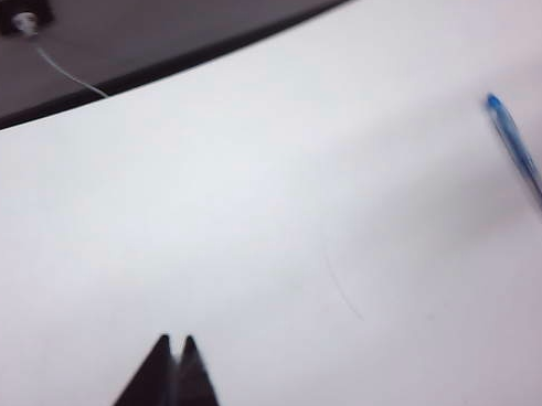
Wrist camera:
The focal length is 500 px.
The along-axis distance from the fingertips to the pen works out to 13.3 inches.
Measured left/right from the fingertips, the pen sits 9.8 inches to the right.
